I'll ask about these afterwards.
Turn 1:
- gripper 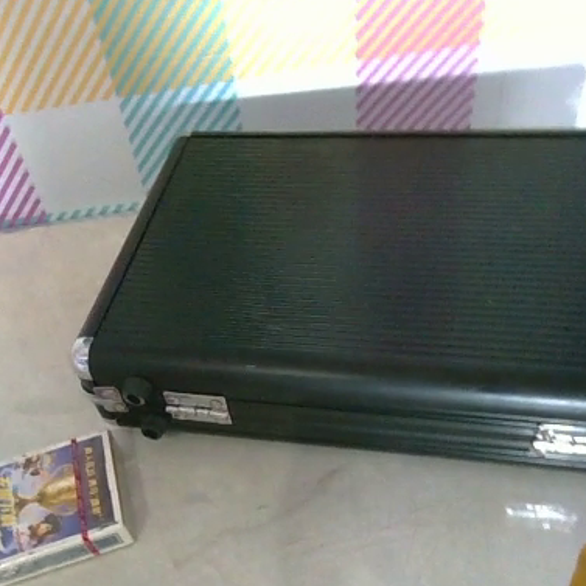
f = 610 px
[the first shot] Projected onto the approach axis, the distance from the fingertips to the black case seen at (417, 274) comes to 218mm.
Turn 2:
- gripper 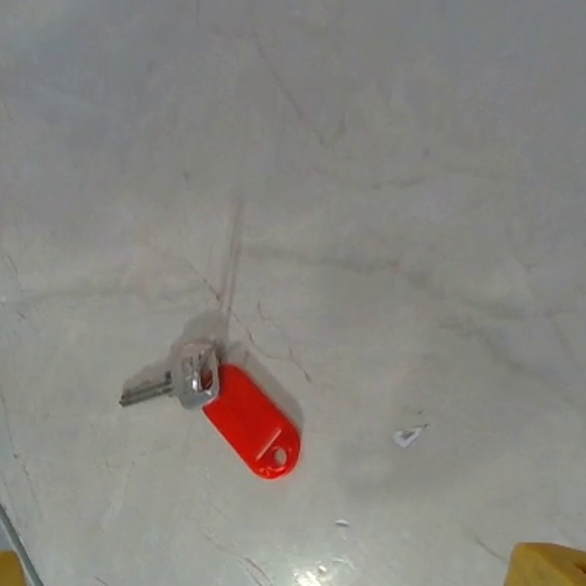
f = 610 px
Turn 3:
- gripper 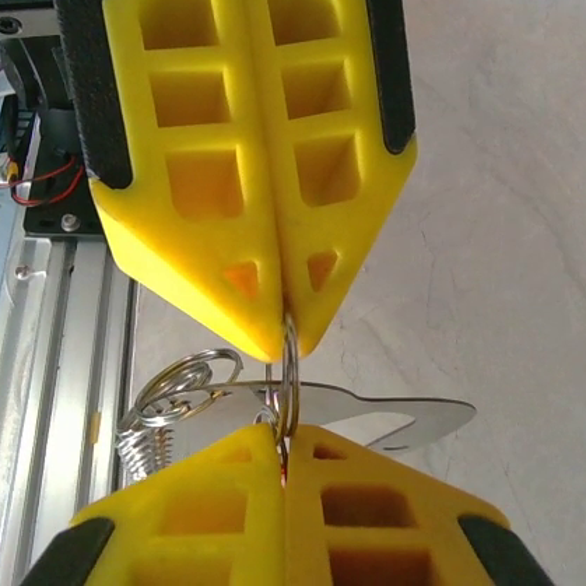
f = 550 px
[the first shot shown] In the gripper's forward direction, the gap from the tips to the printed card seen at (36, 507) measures 163mm.
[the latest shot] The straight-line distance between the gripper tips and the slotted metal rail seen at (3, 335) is 341mm.
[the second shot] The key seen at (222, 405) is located 130mm from the end effector's fingertips.
